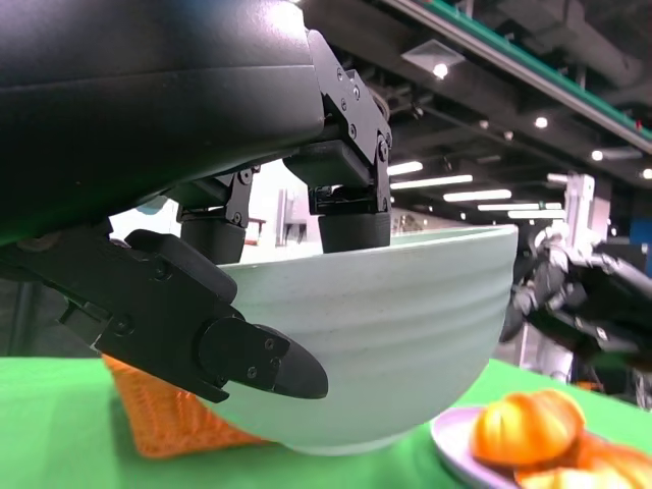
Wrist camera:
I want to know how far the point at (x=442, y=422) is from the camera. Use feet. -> 1.4 ft
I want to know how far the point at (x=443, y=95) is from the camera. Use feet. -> 15.6 ft
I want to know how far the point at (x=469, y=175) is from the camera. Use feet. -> 19.5 ft
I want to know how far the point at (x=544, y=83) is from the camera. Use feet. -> 13.4 ft
